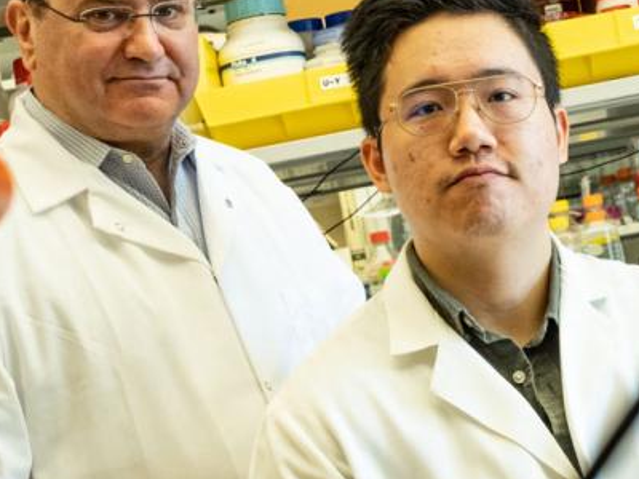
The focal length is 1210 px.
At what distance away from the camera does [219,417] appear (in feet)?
4.85

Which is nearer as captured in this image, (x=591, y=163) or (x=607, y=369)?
(x=607, y=369)

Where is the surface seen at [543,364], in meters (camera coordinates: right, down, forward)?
(0.25, 0.14, 1.36)

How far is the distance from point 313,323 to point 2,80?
134 centimetres

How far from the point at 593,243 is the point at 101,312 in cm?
139

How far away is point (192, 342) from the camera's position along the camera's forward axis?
1.52m

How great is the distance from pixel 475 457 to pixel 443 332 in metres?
0.15

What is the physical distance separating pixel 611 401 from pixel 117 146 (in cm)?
73

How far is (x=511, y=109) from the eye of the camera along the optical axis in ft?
4.48

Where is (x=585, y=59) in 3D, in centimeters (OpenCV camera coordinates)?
(47, -32, 211)

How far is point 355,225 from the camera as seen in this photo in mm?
2871

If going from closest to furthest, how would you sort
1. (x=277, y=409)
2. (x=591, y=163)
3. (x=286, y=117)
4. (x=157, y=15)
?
1. (x=277, y=409)
2. (x=157, y=15)
3. (x=286, y=117)
4. (x=591, y=163)

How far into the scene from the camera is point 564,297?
53.9 inches

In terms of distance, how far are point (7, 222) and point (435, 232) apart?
0.57 metres

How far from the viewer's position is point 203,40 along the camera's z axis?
7.16 feet

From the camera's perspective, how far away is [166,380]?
148cm

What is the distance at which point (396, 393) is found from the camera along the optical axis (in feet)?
4.24

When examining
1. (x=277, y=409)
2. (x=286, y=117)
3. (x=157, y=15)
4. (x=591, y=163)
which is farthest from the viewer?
(x=591, y=163)

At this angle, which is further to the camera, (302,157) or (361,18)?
(302,157)

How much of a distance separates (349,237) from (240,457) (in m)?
1.46

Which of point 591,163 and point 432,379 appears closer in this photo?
point 432,379

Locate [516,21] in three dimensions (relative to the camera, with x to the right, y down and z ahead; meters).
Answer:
(0.24, -0.27, 1.45)

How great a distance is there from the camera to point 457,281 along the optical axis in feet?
4.50
